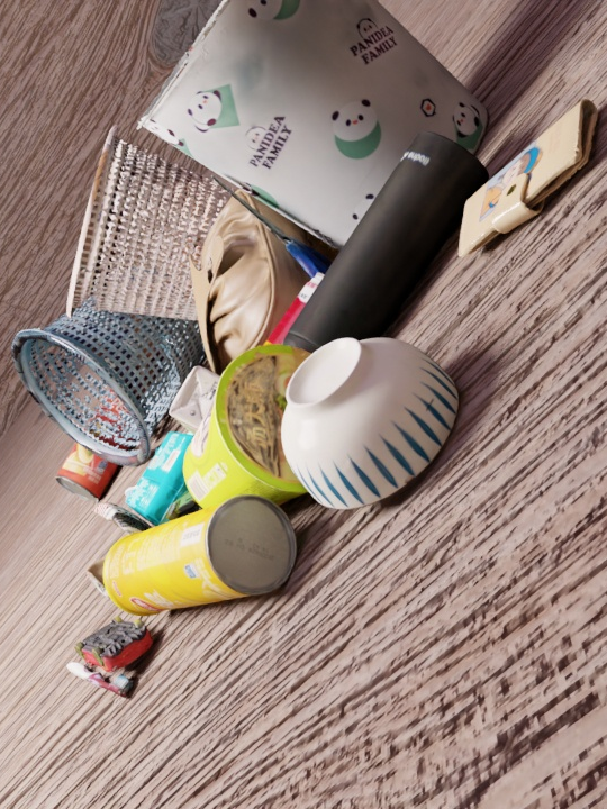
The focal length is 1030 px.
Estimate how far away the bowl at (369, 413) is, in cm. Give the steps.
Edge pixels: (281, 421), (456, 421)
Physical span parallel to the image plane ≈ 11.0 cm
Span in pixels = 456 - 281 = 175 px
Distance = focal length · physical span / span in pixels = 1030 · 11.0 / 175 = 64.7 cm
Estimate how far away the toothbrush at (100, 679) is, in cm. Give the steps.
Edge pixels: (67, 663), (133, 687)
Physical span parallel to the image plane ≈ 6.3 cm
Span in pixels = √((133 - 67)² + (687 - 663)²) = 70 px
Distance = focal length · physical span / span in pixels = 1030 · 6.3 / 70 = 92.7 cm
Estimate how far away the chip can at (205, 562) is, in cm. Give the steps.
Edge pixels: (106, 595), (294, 529)
Physical span parallel to the image plane ≈ 15.2 cm
Span in pixels = √((294 - 106)² + (595 - 529)²) = 199 px
Distance = focal length · physical span / span in pixels = 1030 · 15.2 / 199 = 78.7 cm
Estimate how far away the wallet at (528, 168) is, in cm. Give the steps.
Edge pixels: (458, 245), (596, 123)
Physical span parallel to the image plane ≈ 13.0 cm
Span in pixels = √((596 - 458)² + (245 - 123)²) = 184 px
Distance = focal length · physical span / span in pixels = 1030 · 13.0 / 184 = 72.8 cm
